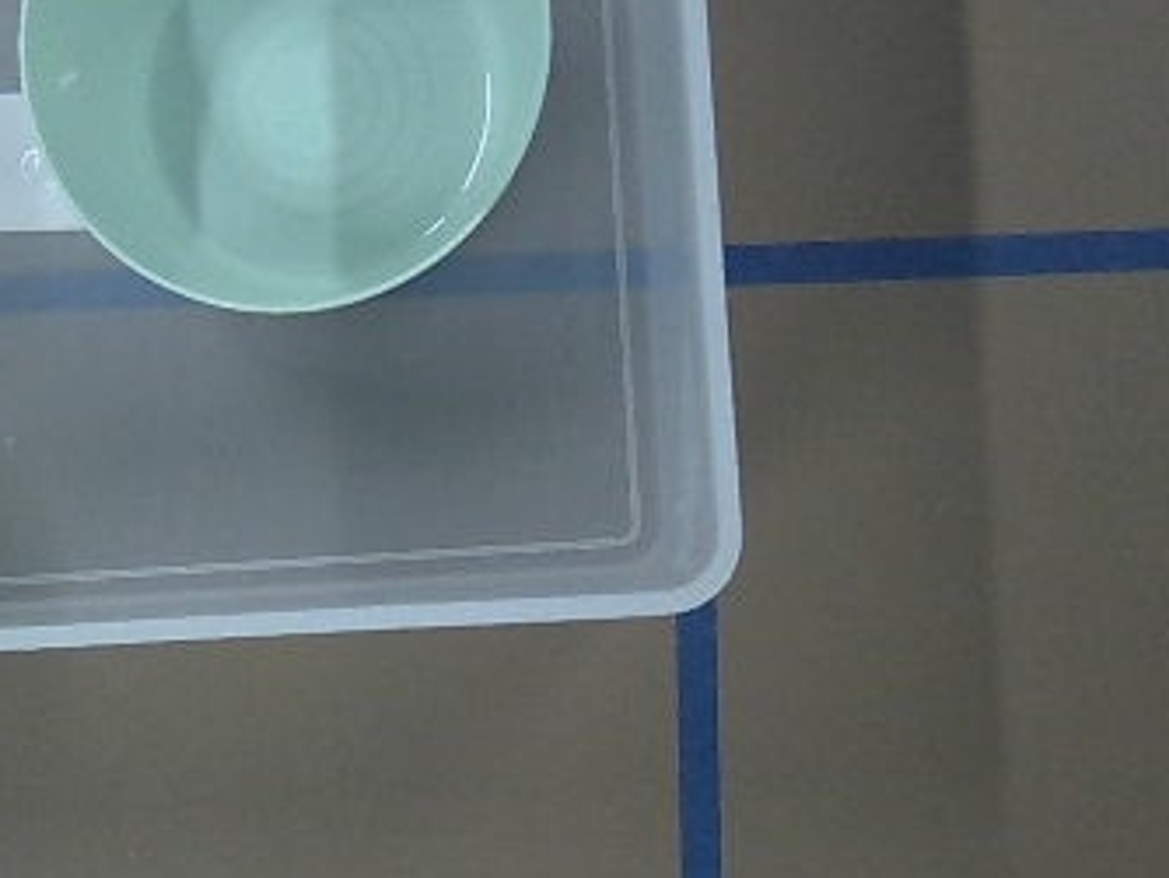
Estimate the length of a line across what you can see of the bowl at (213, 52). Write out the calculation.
True span ≈ 12.1 cm
Opposite edges: (22, 52), (547, 52)
Span in pixels = 547 - 22 = 525 px
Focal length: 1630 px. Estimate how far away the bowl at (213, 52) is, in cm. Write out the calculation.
Distance = focal length × true span / span in pixels = 1630 × 12.1 / 525 = 37.6 cm
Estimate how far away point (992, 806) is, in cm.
40.1
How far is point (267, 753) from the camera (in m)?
0.414
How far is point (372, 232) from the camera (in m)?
0.407
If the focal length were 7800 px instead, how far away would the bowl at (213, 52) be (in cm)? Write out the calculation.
Distance = focal length × true span / span in pixels = 7800 × 12.1 / 525 = 179.8 cm
